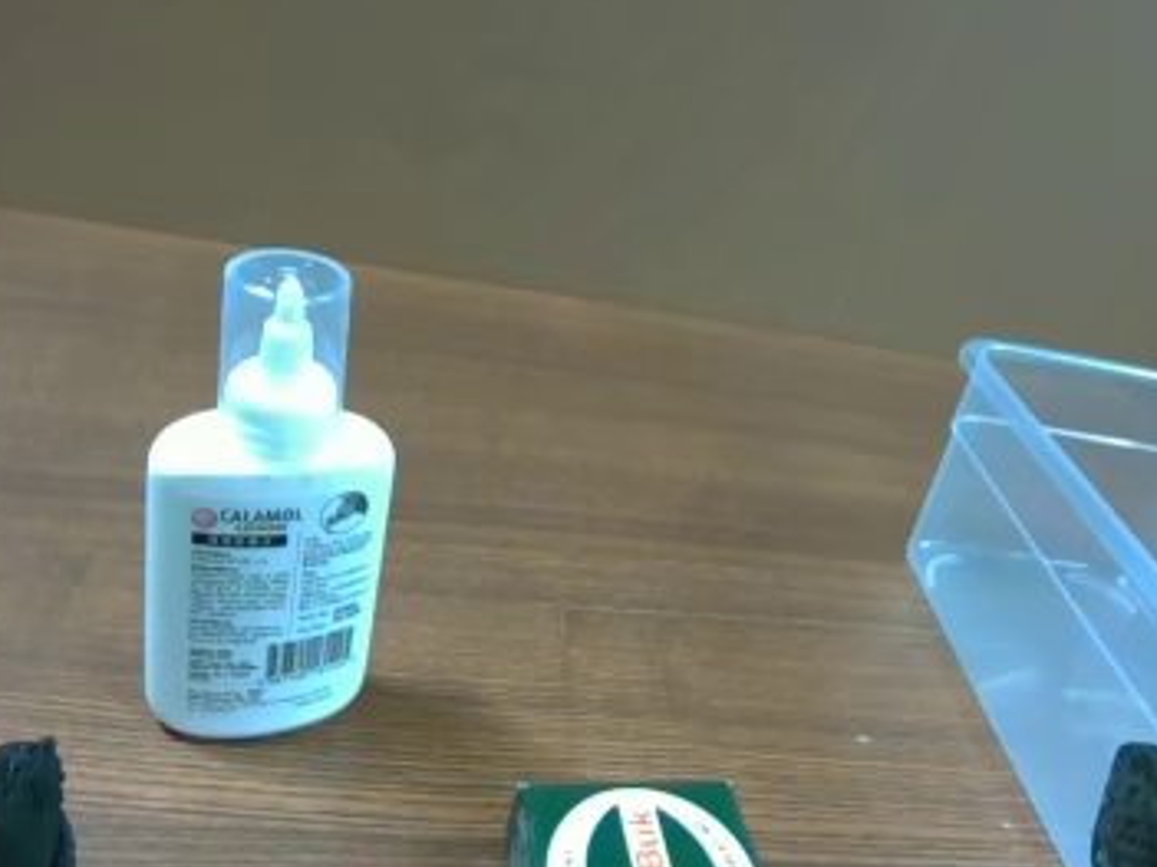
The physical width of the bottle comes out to 6.1cm.
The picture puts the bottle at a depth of 26.2cm.
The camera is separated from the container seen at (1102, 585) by 33.5cm.
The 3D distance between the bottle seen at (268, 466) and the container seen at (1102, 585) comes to 25.4cm.
